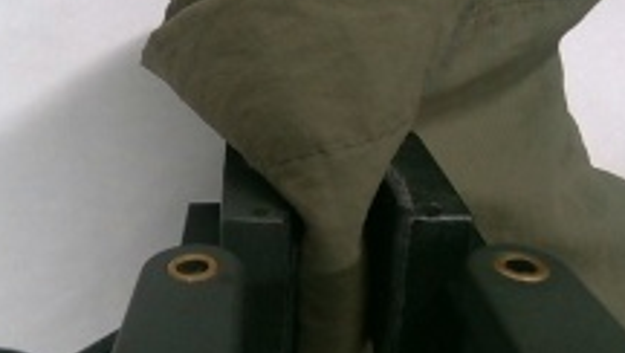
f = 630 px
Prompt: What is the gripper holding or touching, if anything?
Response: A piece of olive fabric

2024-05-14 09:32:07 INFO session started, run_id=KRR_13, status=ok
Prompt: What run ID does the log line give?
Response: The log line gives the run ID as KRR_13.

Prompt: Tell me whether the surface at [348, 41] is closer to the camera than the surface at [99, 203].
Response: Yes

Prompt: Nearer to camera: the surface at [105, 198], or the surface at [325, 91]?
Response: The surface at [325, 91]

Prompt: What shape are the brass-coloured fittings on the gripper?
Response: They are round rings with dark holes in the middle.

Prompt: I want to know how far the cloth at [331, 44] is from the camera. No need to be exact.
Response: 8 cm

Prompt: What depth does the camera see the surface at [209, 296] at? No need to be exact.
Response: 7 cm

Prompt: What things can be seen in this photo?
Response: Olive fabric, dark gripper jaws, white surface

